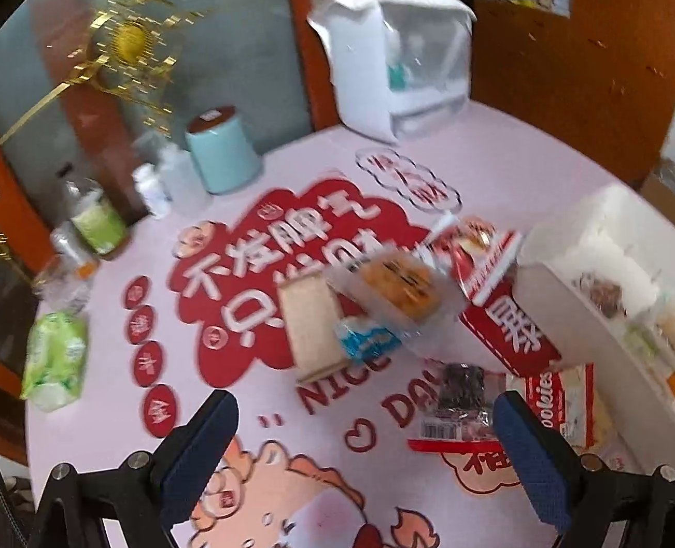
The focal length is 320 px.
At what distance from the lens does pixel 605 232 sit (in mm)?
352

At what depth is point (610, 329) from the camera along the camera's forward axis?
186 millimetres

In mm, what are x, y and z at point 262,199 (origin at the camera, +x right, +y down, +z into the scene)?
(-124, -124, 508)

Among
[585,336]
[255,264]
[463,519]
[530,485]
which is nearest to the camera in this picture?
[530,485]

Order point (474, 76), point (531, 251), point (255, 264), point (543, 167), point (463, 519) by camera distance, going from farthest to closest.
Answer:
1. point (474, 76)
2. point (543, 167)
3. point (255, 264)
4. point (531, 251)
5. point (463, 519)

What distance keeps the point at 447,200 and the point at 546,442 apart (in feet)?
1.378

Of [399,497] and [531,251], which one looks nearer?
[399,497]

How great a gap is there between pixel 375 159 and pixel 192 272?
35.6cm

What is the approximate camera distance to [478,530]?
0.179 meters

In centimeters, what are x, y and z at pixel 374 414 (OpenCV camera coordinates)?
(3.2, 12.6, 26.5)

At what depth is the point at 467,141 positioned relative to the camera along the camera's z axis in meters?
0.561

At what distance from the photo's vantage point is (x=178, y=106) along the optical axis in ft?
1.614

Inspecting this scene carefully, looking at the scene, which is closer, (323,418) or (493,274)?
(323,418)

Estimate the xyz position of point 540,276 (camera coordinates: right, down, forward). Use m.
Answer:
(0.187, -0.002, 0.253)

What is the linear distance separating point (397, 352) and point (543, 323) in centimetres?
15.8

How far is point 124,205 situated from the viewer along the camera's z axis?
21.08 inches

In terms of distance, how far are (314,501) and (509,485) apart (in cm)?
17.0

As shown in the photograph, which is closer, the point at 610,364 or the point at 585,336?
the point at 610,364

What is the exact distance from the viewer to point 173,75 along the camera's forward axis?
1.459ft

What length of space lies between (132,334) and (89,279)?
220mm

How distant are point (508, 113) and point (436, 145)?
180.5 centimetres

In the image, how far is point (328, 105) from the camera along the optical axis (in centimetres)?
63.1

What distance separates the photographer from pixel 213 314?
1.201ft
